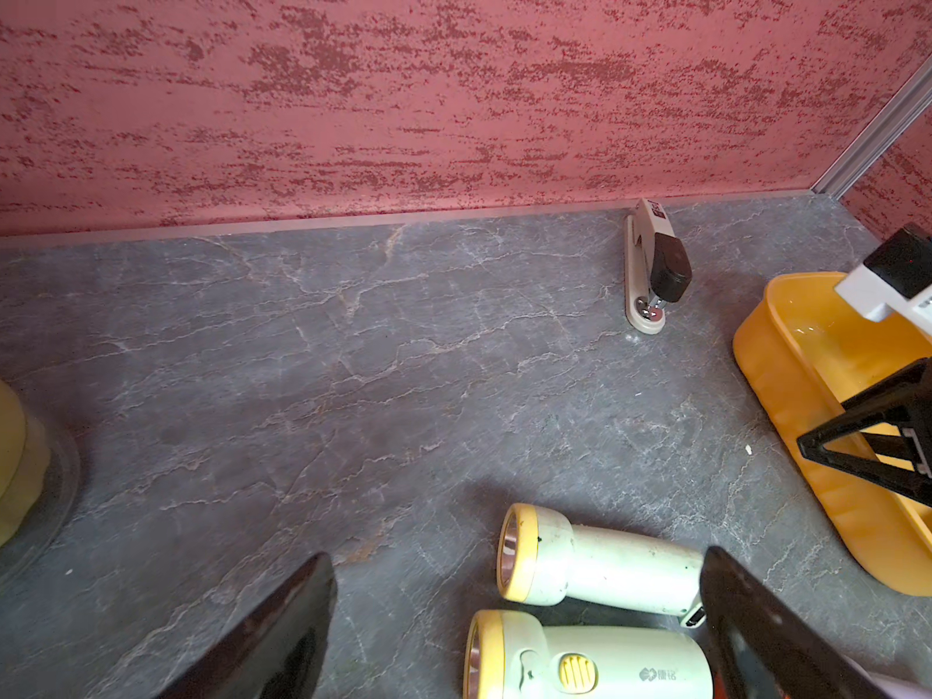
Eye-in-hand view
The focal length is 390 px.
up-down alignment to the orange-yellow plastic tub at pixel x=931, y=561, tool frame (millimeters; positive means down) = 134
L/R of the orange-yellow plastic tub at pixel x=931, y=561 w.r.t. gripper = right
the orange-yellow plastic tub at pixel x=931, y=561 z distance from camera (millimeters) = 243
